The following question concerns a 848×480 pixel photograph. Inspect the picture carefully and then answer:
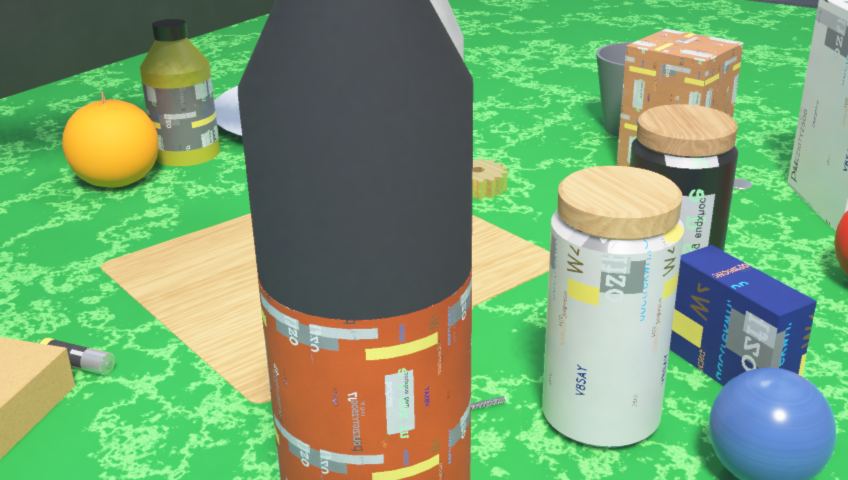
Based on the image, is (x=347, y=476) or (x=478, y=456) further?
(x=478, y=456)

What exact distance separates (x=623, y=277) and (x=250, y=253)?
0.352 metres

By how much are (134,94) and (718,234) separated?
2.347ft

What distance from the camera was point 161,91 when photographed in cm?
85.9

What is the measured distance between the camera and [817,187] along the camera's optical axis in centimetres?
77.5

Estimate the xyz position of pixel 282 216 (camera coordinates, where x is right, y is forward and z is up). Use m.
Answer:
(-0.051, 0.342, 0.008)

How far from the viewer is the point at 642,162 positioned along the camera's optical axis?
0.613 m

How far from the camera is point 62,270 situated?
2.342 ft

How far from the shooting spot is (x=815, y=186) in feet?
2.553

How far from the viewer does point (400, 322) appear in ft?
1.168

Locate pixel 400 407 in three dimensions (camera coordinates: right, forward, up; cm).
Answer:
(-0.9, 37.3, -6.6)

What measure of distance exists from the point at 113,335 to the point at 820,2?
593 millimetres

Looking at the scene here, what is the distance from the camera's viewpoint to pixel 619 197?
47.1 cm

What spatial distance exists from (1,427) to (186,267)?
8.54 inches

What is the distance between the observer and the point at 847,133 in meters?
0.722

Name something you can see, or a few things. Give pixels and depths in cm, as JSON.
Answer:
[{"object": "bottle", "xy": [179, 97], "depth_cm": 86.2}, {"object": "jar", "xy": [611, 303], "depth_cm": 47.4}]

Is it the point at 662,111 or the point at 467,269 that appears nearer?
the point at 467,269
